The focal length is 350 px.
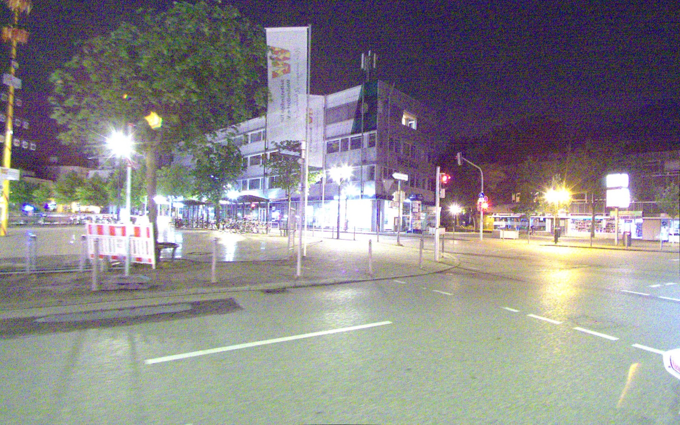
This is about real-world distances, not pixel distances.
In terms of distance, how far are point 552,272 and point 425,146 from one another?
37741mm

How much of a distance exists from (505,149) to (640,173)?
32421mm

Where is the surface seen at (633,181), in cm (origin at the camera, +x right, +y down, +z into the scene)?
(3200, -351, 3837)

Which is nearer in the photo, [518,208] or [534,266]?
[534,266]

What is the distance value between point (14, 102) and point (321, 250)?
18778 millimetres

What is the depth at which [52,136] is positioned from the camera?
7.85m

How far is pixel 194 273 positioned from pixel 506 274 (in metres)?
8.15

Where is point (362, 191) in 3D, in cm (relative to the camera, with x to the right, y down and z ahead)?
(224, -248, 3853)

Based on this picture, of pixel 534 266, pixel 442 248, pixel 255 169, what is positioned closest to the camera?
pixel 534 266

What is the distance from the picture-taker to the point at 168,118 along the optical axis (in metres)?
8.43

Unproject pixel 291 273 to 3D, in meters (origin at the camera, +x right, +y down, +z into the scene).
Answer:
(-1.24, 1.36, 8.44)

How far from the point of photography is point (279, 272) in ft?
27.9

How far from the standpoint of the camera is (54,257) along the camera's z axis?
31.9 ft

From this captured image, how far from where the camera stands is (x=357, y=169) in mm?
40523

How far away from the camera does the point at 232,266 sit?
9.02 metres

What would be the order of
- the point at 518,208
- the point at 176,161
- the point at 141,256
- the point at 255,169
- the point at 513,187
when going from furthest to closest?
the point at 255,169 > the point at 513,187 > the point at 518,208 > the point at 176,161 > the point at 141,256

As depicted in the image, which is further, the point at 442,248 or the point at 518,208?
the point at 518,208

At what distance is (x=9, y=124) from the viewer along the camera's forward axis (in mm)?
18373

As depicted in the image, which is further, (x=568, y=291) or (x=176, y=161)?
(x=176, y=161)

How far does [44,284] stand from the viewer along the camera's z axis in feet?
21.2

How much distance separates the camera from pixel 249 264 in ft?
31.0

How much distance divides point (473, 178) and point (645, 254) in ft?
101

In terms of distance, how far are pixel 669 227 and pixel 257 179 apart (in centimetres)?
5572
